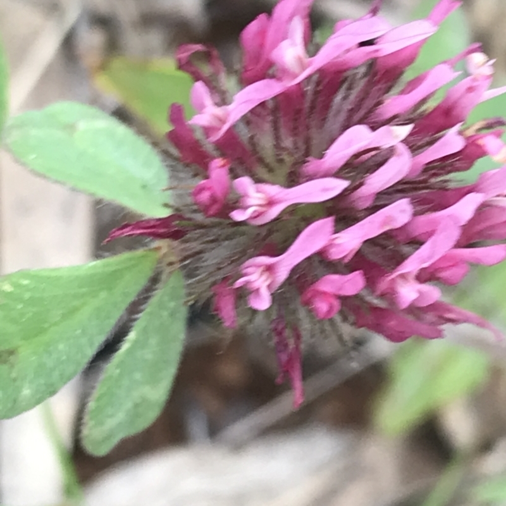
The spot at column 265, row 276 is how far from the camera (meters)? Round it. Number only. 0.07
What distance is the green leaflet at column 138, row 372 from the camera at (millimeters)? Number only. 77
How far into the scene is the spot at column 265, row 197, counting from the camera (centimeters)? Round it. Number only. 7
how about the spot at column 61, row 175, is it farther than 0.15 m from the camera No.
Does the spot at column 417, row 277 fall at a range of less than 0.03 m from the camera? No.
